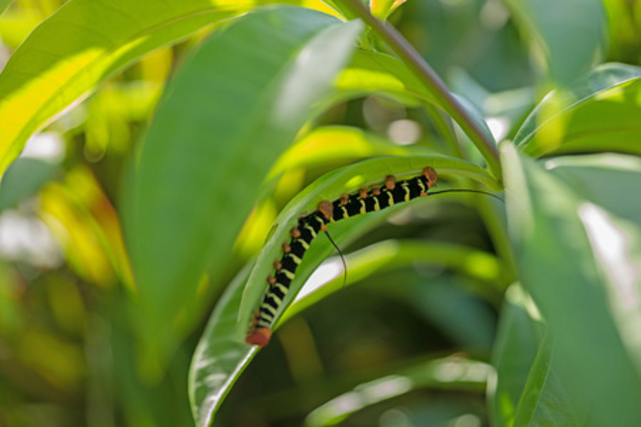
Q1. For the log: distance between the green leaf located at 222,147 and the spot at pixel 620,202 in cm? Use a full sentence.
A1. The green leaf located at 222,147 and the spot at pixel 620,202 are 15.1cm apart.

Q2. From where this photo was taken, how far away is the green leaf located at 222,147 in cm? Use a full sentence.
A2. In camera coordinates, the green leaf located at 222,147 has a depth of 38.7cm.

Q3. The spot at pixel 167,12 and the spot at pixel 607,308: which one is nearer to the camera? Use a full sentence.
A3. From the camera's viewpoint, the closer of the spot at pixel 167,12 and the spot at pixel 607,308 is the spot at pixel 607,308.

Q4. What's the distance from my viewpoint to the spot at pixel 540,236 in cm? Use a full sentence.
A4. The estimated depth of the spot at pixel 540,236 from the camera is 39.7cm.

